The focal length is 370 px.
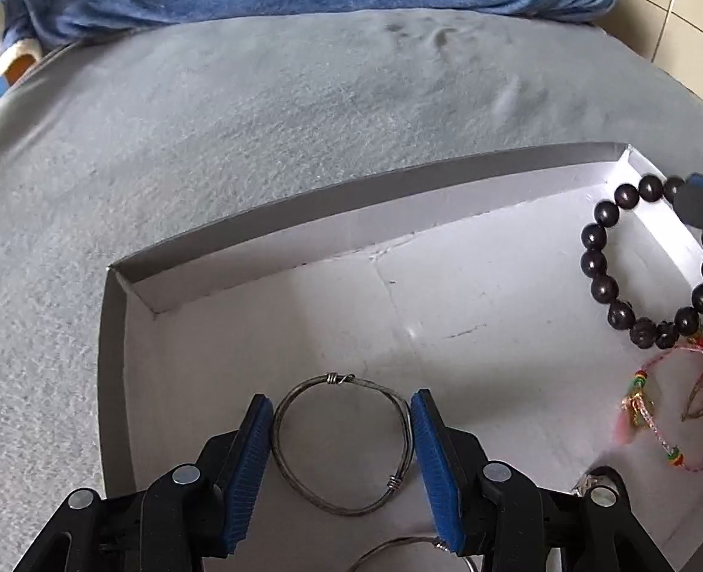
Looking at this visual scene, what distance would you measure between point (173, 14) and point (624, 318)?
752mm

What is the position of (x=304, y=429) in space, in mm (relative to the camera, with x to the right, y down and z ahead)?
(-16, 48, 119)

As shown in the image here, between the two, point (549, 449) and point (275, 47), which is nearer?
point (549, 449)

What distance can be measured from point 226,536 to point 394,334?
9.6 cm

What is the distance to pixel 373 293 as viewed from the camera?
0.151 meters

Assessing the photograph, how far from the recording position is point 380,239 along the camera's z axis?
163 millimetres

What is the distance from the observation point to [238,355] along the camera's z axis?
13.4 cm

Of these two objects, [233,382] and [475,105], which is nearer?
[233,382]

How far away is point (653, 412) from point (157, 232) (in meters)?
0.256

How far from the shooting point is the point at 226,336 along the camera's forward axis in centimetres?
13.8

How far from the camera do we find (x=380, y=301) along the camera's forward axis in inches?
5.85

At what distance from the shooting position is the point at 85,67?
1.286 ft

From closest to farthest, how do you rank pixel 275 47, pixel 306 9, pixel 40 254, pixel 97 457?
pixel 97 457
pixel 40 254
pixel 275 47
pixel 306 9

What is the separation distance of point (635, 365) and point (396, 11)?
62.5 cm

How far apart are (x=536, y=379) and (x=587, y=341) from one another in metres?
0.035

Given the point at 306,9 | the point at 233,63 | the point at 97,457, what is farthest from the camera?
the point at 306,9

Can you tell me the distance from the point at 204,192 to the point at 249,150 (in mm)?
45

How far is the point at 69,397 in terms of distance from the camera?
0.121 m

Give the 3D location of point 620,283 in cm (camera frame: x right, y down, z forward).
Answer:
(13.8, -0.4, 15.4)

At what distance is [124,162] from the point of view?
8.64 inches

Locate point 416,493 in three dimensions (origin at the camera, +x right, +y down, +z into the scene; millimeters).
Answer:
(22, 67, 106)

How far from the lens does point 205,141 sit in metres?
0.227

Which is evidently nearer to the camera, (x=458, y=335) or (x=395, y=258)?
(x=458, y=335)
